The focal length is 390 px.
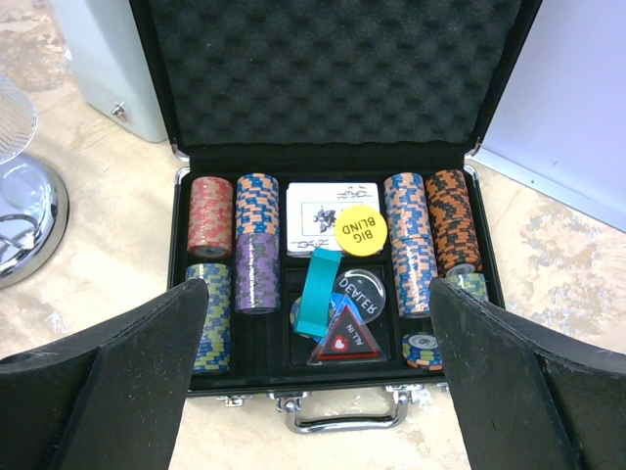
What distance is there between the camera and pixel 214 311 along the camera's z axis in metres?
0.32

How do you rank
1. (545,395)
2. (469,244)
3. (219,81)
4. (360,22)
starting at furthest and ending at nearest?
(469,244) > (219,81) > (360,22) > (545,395)

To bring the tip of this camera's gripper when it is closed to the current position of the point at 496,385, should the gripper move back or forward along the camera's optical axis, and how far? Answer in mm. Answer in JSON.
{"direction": "back", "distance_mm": 56}

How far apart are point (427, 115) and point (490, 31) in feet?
0.27

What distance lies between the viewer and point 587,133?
386 millimetres

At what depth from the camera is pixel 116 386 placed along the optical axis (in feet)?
0.28

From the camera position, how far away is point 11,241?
1.142 ft

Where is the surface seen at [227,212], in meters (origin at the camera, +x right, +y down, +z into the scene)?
(-0.085, -0.026, 0.353)

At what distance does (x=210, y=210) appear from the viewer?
347 millimetres

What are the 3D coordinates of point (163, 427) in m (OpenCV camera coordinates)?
(-0.045, 0.053, 0.109)

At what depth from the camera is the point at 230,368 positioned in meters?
0.32

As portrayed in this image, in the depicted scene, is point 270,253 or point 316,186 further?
point 316,186

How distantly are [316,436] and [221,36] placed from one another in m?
0.34

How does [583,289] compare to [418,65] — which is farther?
[583,289]

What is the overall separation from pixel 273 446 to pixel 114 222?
10.24 inches

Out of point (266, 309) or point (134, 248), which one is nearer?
point (266, 309)

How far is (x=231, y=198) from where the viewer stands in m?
0.36

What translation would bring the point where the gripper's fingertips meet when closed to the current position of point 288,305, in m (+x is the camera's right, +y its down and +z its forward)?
(-0.028, 0.040, 0.200)

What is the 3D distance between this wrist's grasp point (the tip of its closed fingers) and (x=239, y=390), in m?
0.19

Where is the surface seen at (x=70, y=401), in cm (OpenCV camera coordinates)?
(-4.5, 2.9, 6.9)

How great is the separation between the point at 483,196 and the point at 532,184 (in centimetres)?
6.4

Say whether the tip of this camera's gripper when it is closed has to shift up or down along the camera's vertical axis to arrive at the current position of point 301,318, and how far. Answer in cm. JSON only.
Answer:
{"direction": "down", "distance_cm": 4.8}

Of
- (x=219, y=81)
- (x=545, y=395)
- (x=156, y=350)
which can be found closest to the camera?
(x=545, y=395)

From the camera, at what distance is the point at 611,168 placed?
406 millimetres

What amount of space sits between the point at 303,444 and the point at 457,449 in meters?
0.14

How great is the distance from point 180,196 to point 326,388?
0.709ft

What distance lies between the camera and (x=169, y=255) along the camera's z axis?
341 mm
